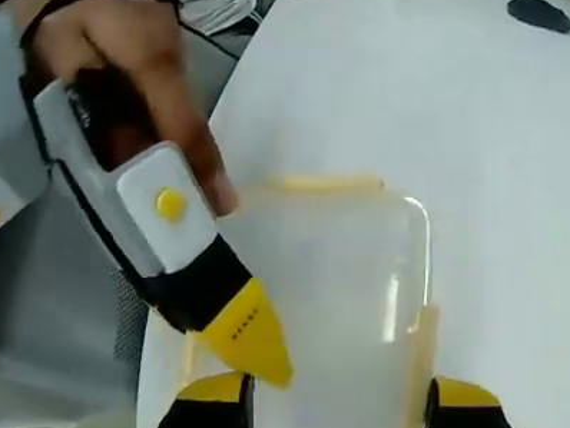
1. What's the camera depth reading for the point at (467, 198), in centimetres? Round it.
19 cm.
2. How much farther away does the point at (552, 50) sit than the point at (385, 351), in centimetres? Round it.
5 cm.
3. In terms of depth, which comes first from the camera: the point at (539, 348) or the point at (89, 299)?
The point at (539, 348).
4. How far away from the viewer does the point at (255, 405) sit, in centimetres? Round it.
18 cm.
